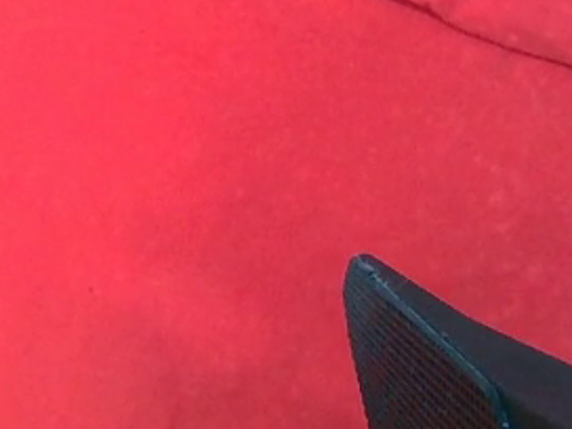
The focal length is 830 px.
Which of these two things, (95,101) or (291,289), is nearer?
(291,289)

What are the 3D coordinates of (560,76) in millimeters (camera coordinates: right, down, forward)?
(83, -42, 265)

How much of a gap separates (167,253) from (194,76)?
0.064m

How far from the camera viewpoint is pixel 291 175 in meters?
0.282

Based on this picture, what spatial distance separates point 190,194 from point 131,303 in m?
0.044

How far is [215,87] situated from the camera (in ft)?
0.962

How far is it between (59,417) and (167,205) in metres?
0.086

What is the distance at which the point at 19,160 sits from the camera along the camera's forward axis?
1.019ft

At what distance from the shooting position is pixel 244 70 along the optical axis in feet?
0.955

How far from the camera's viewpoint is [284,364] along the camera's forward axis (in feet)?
0.902

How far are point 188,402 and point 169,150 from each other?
88mm

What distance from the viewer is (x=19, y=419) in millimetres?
297

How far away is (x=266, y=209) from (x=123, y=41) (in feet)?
0.284

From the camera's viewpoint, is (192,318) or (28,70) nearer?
(192,318)

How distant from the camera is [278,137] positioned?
285 millimetres

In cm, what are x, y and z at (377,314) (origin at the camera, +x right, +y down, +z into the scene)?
(1.4, 1.6, 13.5)

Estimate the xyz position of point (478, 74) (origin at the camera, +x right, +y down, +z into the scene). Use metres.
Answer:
(0.060, -0.045, 0.271)

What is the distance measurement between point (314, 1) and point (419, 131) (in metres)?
0.059

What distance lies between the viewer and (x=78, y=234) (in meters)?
0.300

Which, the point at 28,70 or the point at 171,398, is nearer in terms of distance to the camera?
the point at 171,398

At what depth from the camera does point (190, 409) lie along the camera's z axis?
0.281 meters
